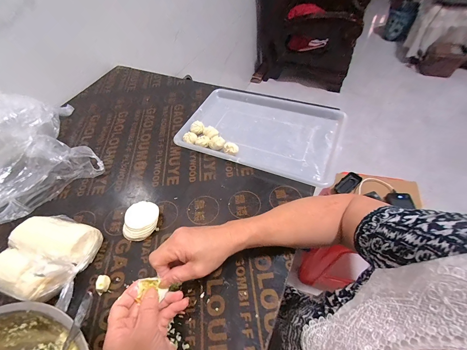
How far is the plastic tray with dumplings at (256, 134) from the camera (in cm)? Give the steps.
Endpoints: (176, 133), (332, 164)
Real size: about 39.5 cm
Size in the image = sqrt((332 - 176)^2 + (164 - 133)^2) = 159 px
Focal length: about 220 px
Depth = focal length * real size / size in the image = 220 * 39.5 / 159 = 54.7 cm
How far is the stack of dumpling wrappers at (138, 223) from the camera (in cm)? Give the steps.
Endpoints: (140, 201), (140, 241)
Real size: about 7.6 cm
Size in the image = 241 - 201 = 40 px
Depth = focal length * real size / size in the image = 220 * 7.6 / 40 = 41.8 cm
